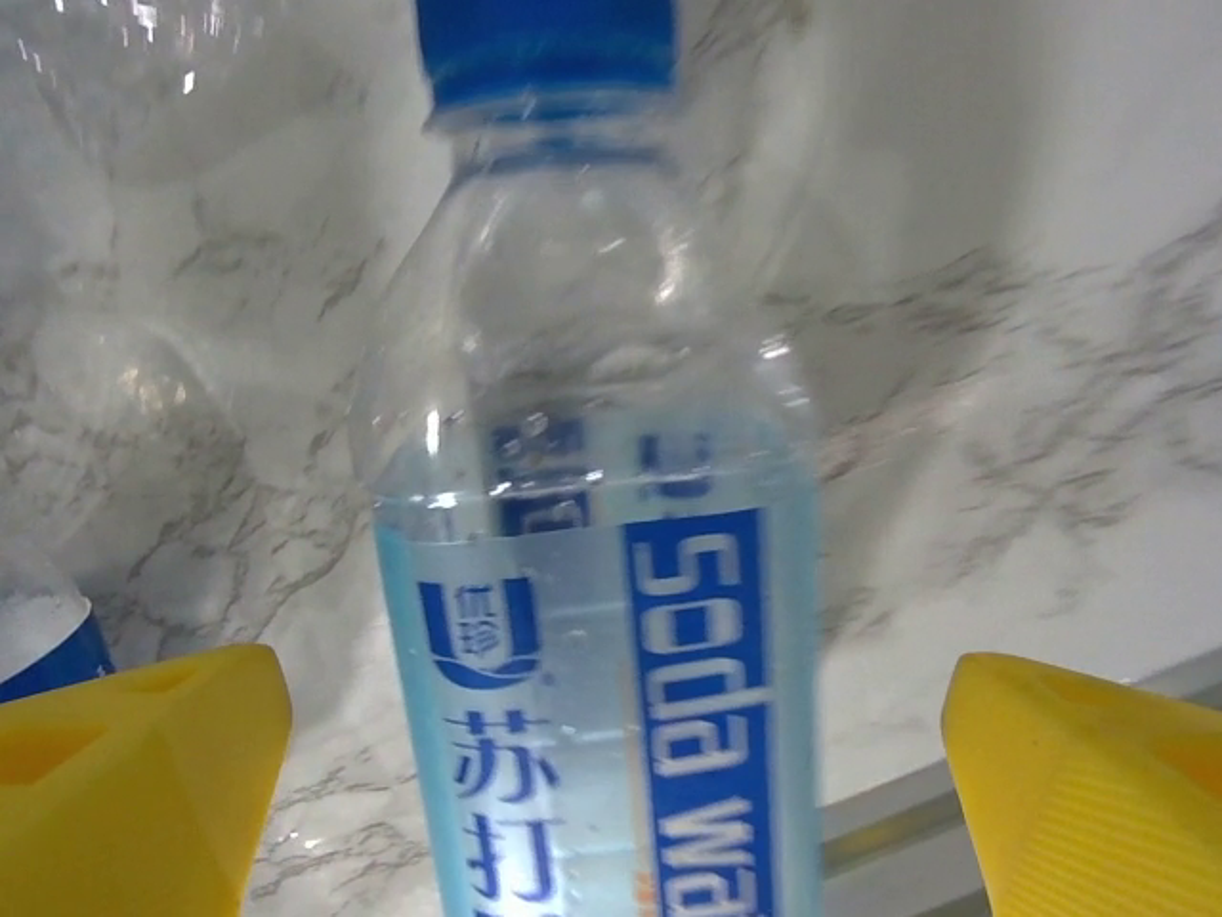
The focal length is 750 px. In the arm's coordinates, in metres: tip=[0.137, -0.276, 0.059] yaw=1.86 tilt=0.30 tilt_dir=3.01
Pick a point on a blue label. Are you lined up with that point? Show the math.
Blue label: pixel (90, 660)
Going straight down, the gripper lands at: (585, 550)
Gap right in the picture: about -0.083 m
Gap up in the picture: about -0.011 m
Picture right, in the arm's axes = (cos(yaw), sin(yaw)) = (cos(1.86), sin(1.86)) = (-0.285, 0.958)
Picture up, in the arm's axes = (-sin(yaw), cos(yaw)) = (-0.958, -0.285)
Move = gap right * picture right + gap up * picture up = -0.083 * (-0.285, 0.958) + (-0.011) * (-0.958, -0.285) = (0.034, -0.076) m
Goal = tip + move = (0.137, -0.276) + (0.034, -0.076) = (0.171, -0.352) m
Length of the move = sqrt(0.034^2 + (-0.076)^2) = 0.083 m
Lined up (within 0.02 m)? 0.083 >= 0.02, so no
